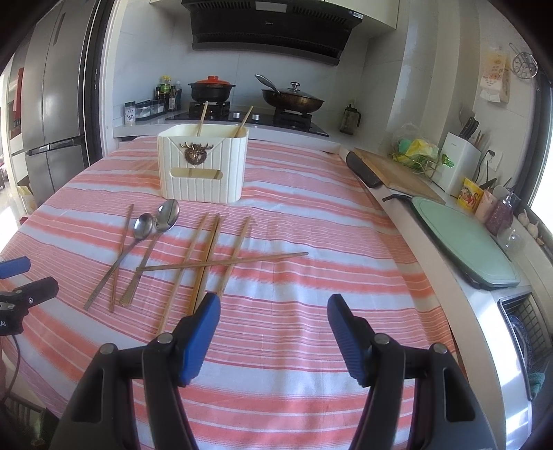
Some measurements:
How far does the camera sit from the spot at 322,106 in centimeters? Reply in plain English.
Looks like 115.1 cm.
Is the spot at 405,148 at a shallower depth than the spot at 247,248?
no
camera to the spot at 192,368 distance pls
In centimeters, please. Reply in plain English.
The camera is 6.7 cm from the spot at 192,368.
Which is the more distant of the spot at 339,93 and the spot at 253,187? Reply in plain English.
the spot at 339,93
